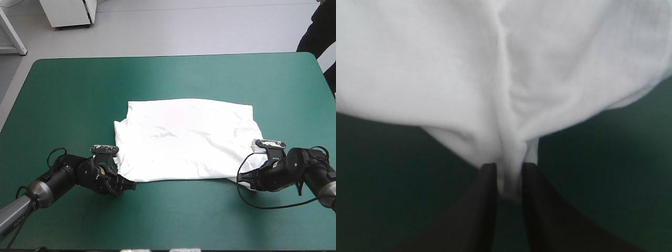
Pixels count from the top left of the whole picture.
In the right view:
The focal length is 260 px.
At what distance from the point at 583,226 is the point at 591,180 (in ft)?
0.25

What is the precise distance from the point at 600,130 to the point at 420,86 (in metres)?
0.10

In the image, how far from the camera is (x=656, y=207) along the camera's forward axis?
0.444 feet

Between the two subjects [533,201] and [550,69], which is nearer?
[533,201]

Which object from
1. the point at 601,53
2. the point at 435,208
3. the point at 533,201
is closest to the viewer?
the point at 533,201

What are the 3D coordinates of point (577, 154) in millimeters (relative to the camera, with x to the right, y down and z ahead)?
(39, 22, 139)

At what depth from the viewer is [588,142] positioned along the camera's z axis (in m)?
0.14

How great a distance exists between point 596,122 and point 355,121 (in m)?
0.14

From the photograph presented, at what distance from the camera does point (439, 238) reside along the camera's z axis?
65 millimetres

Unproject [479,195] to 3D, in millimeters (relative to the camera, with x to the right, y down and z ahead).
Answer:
(-8, 28, 89)

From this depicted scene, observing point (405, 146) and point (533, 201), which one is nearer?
point (533, 201)

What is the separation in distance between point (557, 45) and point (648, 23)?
0.128ft

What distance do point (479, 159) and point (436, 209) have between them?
5.1 centimetres

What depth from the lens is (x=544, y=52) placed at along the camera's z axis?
0.412ft

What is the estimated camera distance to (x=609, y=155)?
0.445ft

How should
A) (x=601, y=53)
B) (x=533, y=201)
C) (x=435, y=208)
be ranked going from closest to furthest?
(x=533, y=201), (x=601, y=53), (x=435, y=208)

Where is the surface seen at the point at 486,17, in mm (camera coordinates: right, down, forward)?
(-8, -47, 128)

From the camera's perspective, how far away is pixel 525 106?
0.428 feet

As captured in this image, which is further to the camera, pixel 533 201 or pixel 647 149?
pixel 647 149

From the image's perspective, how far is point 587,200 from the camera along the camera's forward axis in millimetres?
143

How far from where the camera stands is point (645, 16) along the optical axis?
113 mm

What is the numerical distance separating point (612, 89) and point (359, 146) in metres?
0.16

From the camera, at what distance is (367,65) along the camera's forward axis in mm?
144
